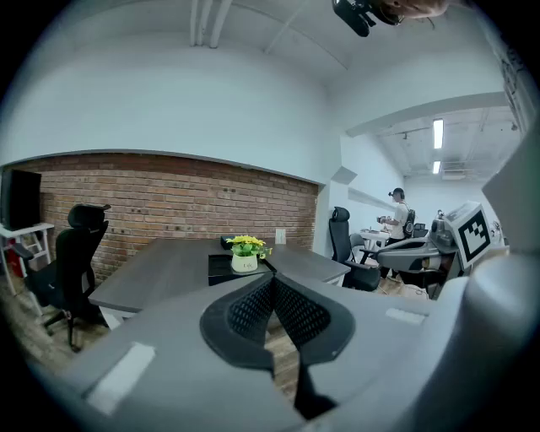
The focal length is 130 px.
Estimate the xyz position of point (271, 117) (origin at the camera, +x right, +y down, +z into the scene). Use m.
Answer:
(-0.005, -0.944, 1.074)

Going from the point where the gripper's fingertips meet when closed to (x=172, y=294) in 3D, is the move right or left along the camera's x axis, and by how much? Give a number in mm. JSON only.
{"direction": "left", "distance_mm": 351}

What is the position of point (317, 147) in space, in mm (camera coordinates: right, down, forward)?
(550, -801, 1379)

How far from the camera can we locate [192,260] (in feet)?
1.994

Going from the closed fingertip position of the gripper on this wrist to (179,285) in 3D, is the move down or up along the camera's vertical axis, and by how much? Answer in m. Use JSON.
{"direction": "down", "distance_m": 0.221}

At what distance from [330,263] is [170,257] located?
3.156ft

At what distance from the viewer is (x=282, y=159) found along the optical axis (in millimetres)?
1164

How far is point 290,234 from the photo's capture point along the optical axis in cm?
143.6

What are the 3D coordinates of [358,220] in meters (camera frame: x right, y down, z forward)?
(1.630, 0.127, 2.138)

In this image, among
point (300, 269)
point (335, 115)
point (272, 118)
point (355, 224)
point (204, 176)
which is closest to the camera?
point (300, 269)

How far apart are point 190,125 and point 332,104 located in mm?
1919

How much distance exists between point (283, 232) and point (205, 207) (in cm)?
71.3

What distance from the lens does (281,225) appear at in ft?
4.484

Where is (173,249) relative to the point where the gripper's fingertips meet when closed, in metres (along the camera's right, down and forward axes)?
(-0.647, 0.177, 0.583)

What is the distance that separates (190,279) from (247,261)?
0.858 ft

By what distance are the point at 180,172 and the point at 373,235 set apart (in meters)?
2.849

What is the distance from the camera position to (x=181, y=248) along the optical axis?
73.3 centimetres

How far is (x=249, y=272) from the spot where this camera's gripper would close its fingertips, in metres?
0.514

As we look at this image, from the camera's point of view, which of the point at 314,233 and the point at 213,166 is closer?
the point at 213,166

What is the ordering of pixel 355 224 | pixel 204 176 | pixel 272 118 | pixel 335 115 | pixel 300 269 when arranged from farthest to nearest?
pixel 355 224 > pixel 335 115 > pixel 272 118 > pixel 204 176 > pixel 300 269

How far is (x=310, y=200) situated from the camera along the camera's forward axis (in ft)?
5.057

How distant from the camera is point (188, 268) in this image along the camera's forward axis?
517mm

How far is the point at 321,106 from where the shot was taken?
55.23 inches

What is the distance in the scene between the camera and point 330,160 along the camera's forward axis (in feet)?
4.643

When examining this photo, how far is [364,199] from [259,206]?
2.166m

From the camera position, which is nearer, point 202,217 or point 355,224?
point 202,217

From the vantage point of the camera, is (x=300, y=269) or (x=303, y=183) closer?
(x=300, y=269)
